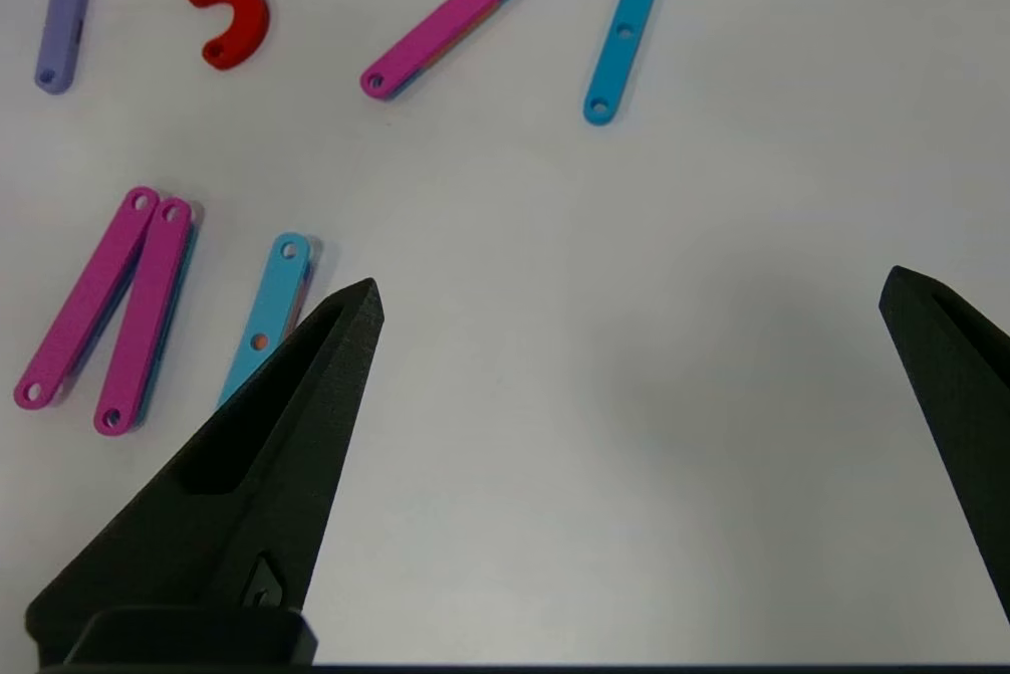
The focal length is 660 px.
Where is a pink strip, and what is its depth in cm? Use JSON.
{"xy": [75, 323], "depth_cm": 34.0}
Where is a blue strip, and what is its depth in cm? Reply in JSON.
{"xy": [610, 77], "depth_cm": 36.0}
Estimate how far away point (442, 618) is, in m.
0.300
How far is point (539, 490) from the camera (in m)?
0.313
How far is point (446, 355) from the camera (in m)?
0.334
